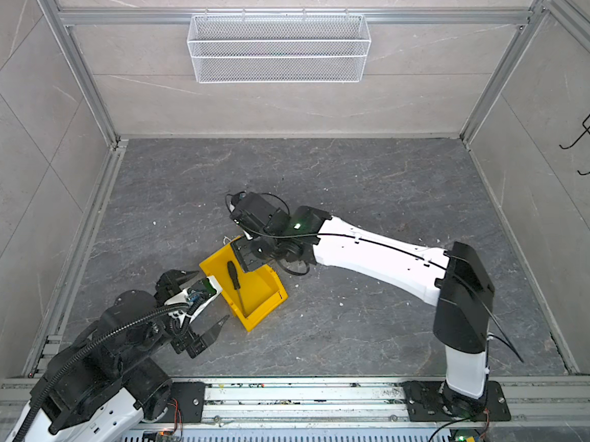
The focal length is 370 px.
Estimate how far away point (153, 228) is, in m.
1.02
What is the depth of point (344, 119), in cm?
122.1
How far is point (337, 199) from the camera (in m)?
1.08
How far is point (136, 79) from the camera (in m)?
1.10
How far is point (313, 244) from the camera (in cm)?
55.1
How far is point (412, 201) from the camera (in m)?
1.08
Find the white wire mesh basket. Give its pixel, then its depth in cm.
(227, 46), 92.4 cm
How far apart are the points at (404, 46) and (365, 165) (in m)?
0.36
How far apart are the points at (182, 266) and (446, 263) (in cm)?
66.3
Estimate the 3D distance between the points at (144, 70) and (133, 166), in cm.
29.8
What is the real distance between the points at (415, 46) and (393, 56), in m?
0.06
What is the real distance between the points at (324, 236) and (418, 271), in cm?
13.6
